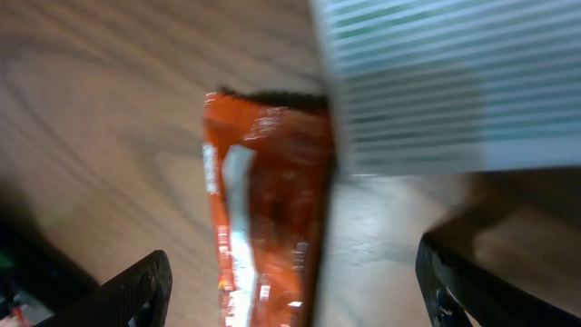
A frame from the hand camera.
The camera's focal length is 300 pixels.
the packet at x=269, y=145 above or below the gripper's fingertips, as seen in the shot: above
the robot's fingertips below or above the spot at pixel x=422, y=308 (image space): above
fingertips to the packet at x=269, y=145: 0.04 metres
